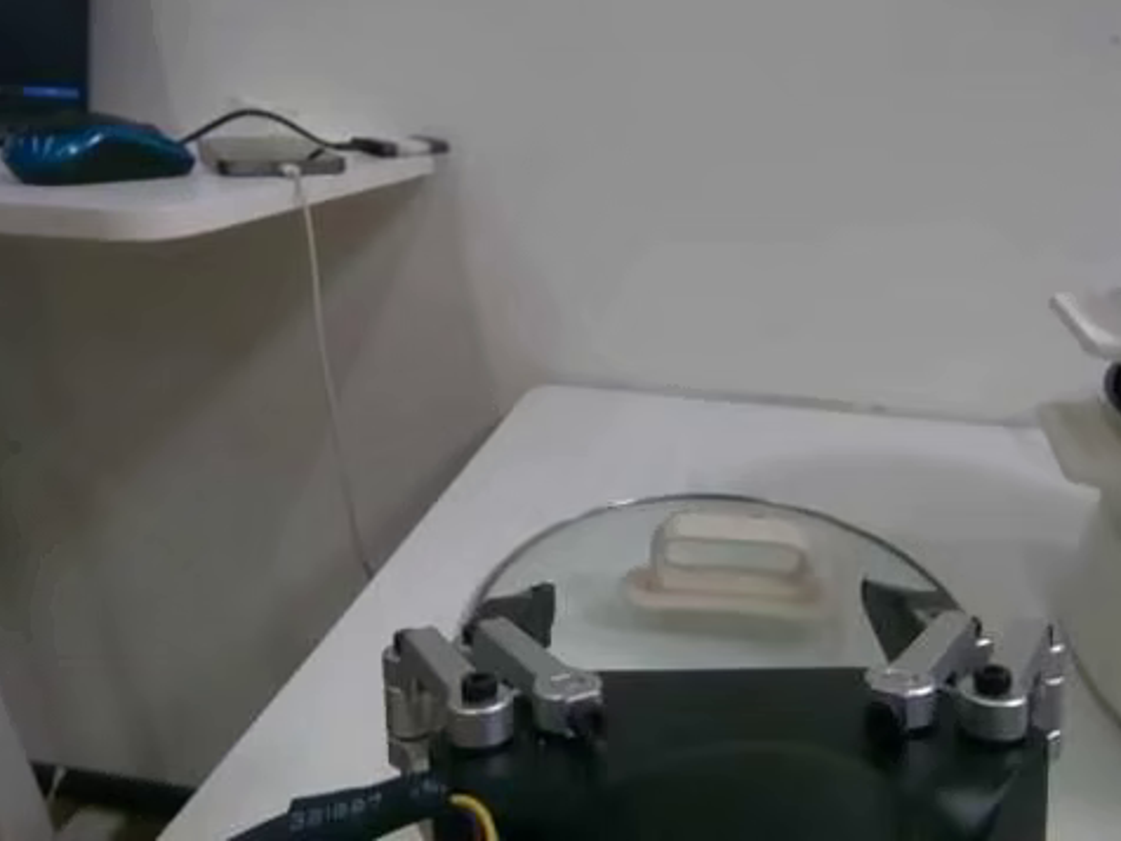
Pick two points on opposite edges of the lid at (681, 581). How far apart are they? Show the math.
Physical span ~ 27.3 cm
Edge pixels: (488, 581), (936, 581)
Span in pixels = 936 - 488 = 448 px
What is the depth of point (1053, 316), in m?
0.669
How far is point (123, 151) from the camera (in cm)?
46.8
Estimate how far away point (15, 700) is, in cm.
108.1
